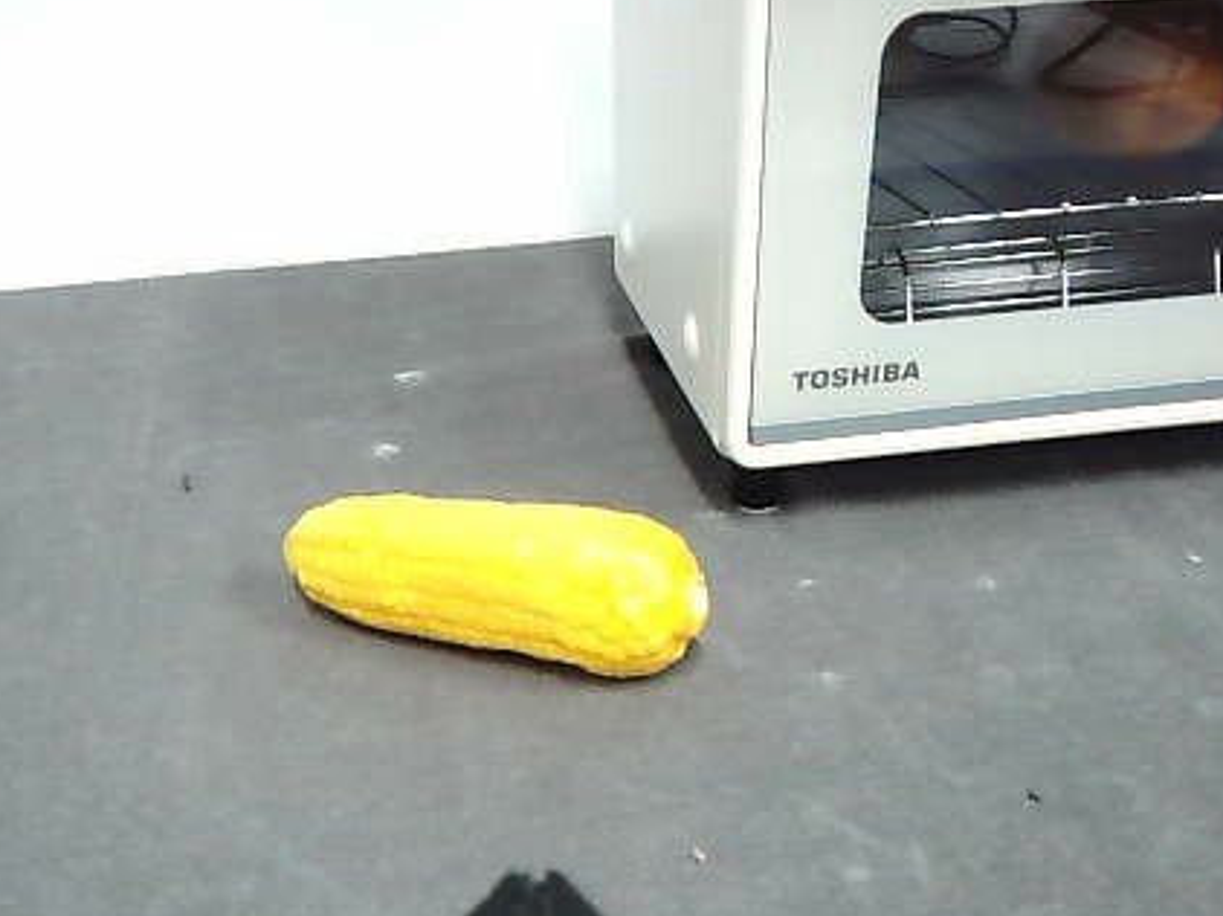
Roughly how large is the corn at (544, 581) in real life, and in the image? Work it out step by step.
True size ≈ 13.2 cm
Edge pixels: (285, 538), (708, 609)
Size in pixels = sqrt((708 - 285)^2 + (609 - 538)^2) = 429 px
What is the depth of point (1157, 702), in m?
0.352
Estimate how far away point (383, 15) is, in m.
0.671
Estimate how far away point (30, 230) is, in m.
0.691
